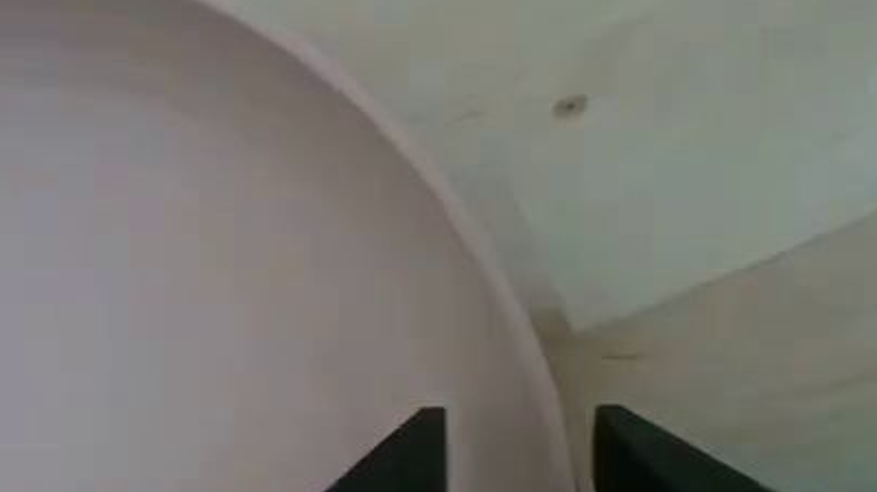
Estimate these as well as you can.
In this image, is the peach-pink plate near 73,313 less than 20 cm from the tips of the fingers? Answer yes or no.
yes

